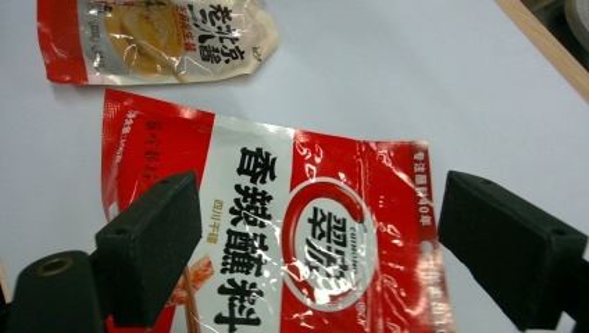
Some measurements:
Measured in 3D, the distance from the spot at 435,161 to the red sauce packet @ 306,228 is 12.5 cm.
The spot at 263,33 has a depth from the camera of 24.7 cm.
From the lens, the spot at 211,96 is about 22.1 cm away.
